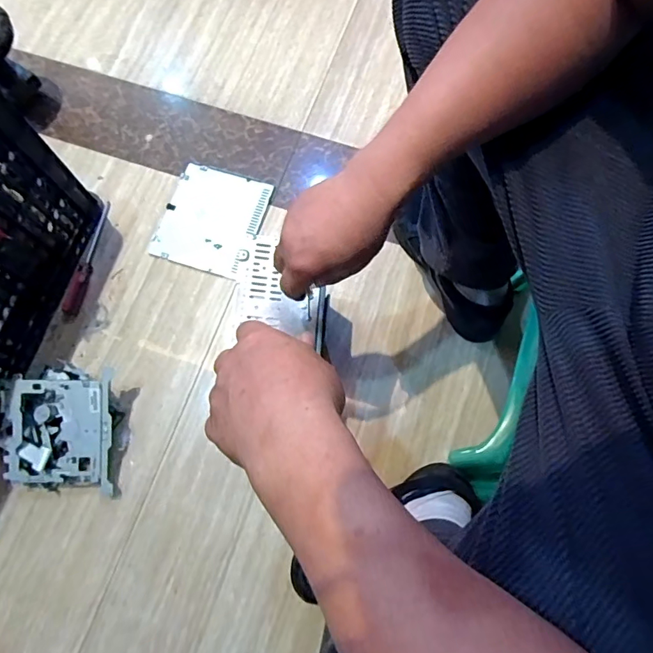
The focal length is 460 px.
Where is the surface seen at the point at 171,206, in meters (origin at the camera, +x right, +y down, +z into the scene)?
(-0.261, -0.203, 0.784)

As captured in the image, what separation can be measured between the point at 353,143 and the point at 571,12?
0.536m

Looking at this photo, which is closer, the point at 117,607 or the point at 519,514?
the point at 519,514

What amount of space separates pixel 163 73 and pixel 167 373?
1.835 feet

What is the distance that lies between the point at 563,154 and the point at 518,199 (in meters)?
0.046

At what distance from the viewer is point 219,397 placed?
295mm

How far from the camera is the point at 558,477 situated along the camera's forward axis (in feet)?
0.995

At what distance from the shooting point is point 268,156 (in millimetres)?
812

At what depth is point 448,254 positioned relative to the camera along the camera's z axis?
603 mm

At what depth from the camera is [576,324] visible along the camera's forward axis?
341mm

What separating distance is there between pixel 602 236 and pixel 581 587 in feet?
0.772

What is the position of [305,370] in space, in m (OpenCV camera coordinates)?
(-0.012, 0.025, 0.264)

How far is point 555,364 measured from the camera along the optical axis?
1.127ft

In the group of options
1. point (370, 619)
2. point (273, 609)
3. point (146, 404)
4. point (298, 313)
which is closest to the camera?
point (370, 619)

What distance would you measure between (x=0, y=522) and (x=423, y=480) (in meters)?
0.598

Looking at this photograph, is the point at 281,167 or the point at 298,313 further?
the point at 281,167

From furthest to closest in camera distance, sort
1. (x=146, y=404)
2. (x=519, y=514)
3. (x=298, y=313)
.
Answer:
1. (x=146, y=404)
2. (x=298, y=313)
3. (x=519, y=514)

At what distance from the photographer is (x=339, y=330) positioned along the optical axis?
71.6 centimetres

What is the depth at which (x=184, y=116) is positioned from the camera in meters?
0.838

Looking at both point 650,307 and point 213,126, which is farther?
point 213,126

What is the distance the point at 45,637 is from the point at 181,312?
47.8 centimetres

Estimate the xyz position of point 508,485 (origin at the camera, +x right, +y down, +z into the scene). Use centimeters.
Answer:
(12.4, 10.9, 31.6)

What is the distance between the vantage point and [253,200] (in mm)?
788
